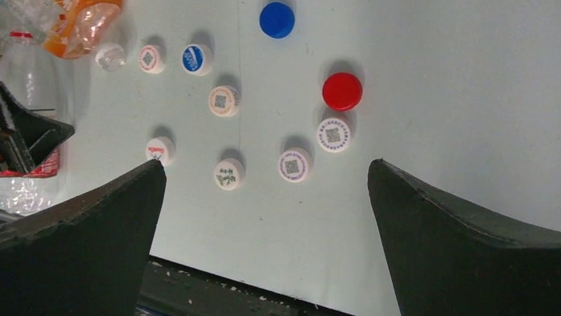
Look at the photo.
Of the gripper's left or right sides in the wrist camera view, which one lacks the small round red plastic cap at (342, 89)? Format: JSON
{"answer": "left"}

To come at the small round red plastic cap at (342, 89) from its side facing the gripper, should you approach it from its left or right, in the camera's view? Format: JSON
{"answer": "left"}

